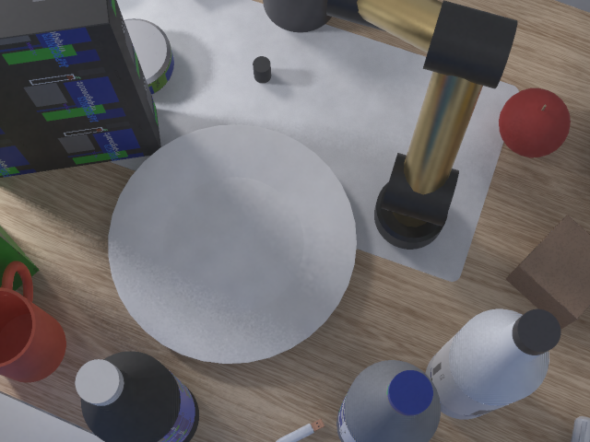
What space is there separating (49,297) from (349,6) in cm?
42.9

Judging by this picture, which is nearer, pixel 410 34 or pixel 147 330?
pixel 410 34

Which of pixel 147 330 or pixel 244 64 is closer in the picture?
pixel 147 330

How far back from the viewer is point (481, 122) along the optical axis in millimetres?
987

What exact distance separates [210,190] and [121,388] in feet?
1.23

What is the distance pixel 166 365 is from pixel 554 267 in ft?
1.32

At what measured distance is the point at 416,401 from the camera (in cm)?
60.2

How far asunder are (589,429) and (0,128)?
0.64m

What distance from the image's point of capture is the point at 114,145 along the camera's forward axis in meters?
0.93

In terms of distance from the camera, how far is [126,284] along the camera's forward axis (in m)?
0.92

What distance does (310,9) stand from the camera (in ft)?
3.19

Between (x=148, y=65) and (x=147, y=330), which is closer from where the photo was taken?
(x=147, y=330)

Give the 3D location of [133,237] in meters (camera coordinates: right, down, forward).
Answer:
(-0.170, 0.017, 0.935)

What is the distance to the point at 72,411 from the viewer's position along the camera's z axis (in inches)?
35.30

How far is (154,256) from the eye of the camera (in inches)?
36.84

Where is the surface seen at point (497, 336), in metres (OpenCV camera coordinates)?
(0.155, 0.088, 0.680)

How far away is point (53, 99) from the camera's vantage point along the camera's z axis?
813 millimetres
